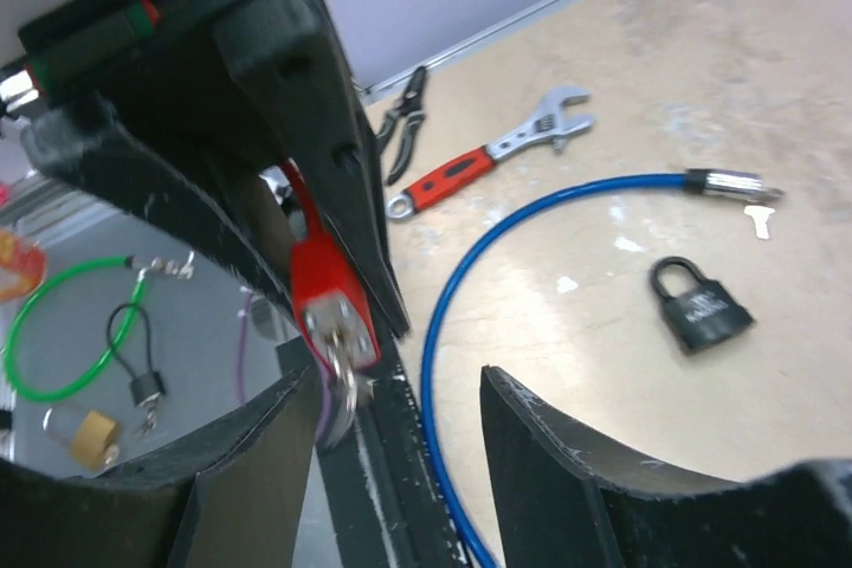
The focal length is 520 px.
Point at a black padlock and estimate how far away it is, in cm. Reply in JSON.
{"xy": [708, 318], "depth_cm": 42.9}
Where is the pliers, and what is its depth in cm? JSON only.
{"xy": [408, 109], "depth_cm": 63.9}
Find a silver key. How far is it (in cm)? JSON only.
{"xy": [756, 212], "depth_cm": 47.3}
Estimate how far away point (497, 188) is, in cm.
56.7
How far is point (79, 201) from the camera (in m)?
0.776
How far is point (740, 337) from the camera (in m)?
0.440
